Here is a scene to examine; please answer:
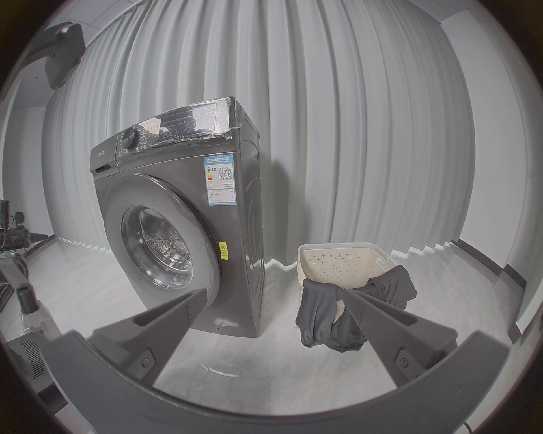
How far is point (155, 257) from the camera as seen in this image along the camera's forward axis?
1.604ft

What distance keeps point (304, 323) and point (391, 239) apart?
961 millimetres

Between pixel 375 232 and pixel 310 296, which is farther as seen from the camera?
pixel 375 232

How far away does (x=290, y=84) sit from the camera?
2.012ft

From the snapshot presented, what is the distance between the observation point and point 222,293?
1.372ft

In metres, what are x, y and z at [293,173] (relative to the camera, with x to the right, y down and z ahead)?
(0.119, -0.238, 0.789)

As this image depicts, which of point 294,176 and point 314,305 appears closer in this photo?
point 314,305

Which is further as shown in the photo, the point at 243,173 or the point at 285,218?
the point at 285,218

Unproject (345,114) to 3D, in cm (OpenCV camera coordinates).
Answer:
(43.8, -61.0, 70.8)

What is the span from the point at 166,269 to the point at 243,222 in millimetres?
421

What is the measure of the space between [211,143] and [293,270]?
0.92 m

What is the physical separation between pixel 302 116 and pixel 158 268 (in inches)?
39.96

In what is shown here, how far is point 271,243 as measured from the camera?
3.284 ft

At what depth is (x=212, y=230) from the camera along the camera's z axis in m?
0.34

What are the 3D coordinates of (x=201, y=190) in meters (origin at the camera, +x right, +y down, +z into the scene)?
(-0.159, -0.060, 0.310)

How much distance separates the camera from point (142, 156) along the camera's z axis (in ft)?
0.92

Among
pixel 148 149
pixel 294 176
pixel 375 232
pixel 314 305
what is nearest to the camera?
pixel 148 149

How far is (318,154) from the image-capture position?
793mm

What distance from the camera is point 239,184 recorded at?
31.7 centimetres

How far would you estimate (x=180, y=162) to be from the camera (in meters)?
0.29

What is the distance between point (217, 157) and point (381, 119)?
1001 mm

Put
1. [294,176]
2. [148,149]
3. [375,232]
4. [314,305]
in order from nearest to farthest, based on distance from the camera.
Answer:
[148,149] → [314,305] → [294,176] → [375,232]

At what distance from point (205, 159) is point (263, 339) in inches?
27.86
